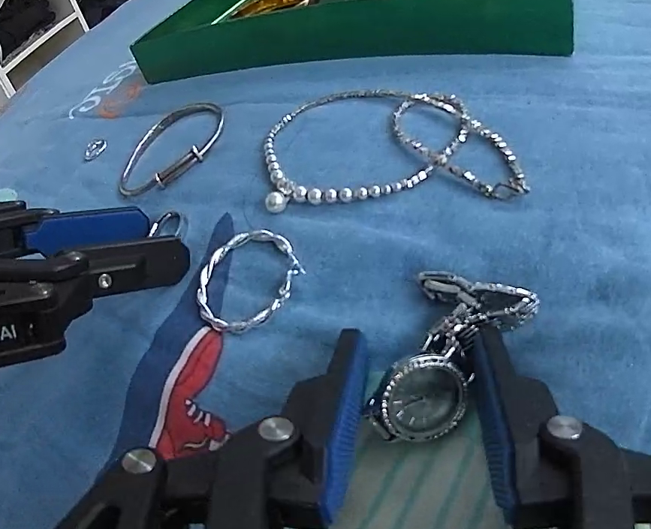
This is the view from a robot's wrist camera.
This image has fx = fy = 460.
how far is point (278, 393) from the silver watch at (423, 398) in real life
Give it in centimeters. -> I'd say 4.2 cm.
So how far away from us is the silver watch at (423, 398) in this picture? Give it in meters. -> 0.109 m from the camera.
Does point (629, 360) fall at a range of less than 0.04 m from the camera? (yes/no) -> No.
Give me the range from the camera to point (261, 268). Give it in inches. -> Somewhere near 6.2 in.
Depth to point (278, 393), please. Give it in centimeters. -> 12.9 cm or so.
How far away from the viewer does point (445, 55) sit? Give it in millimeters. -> 211 mm or so.
